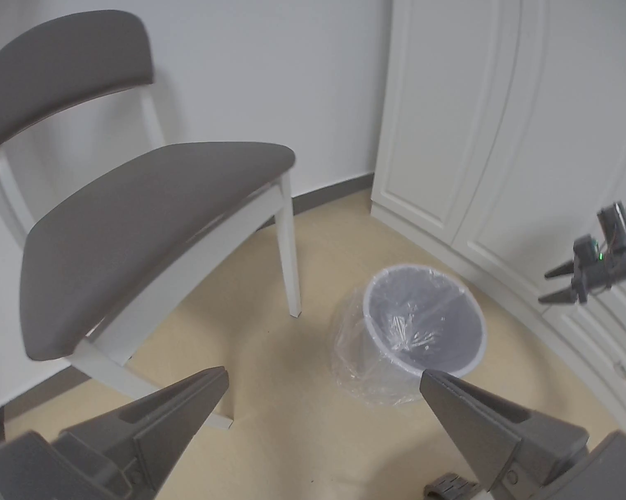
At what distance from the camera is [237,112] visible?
59.3 cm

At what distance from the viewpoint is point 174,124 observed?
50.3cm

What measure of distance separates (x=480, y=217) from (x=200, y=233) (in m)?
0.735

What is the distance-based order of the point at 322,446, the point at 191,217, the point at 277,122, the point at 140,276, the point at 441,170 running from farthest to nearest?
the point at 277,122
the point at 441,170
the point at 322,446
the point at 191,217
the point at 140,276

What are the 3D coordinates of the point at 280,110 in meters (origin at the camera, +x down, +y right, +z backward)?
(-0.489, -0.116, -0.672)

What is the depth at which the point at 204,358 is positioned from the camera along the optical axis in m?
0.478

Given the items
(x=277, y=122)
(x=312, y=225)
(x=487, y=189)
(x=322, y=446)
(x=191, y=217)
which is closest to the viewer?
(x=191, y=217)

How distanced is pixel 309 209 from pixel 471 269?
73.8 cm

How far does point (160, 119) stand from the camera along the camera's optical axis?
0.469 meters

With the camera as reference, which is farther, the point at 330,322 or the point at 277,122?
the point at 277,122

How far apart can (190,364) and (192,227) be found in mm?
477

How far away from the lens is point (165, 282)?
17.3cm

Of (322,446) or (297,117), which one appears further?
(297,117)

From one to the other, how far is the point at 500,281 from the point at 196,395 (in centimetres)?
84.0

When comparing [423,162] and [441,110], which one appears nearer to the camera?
[441,110]

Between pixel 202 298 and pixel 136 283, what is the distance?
1.804 feet

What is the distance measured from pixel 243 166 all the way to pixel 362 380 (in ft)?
1.193

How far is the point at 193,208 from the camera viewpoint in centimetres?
17.8

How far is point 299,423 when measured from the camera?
369 mm

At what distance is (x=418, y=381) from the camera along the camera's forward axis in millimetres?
234

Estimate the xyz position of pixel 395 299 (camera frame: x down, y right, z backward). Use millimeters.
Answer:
(98, 167, -403)

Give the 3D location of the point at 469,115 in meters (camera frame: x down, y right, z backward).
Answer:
(-0.393, 0.435, -0.459)

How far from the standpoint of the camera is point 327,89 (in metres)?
0.718
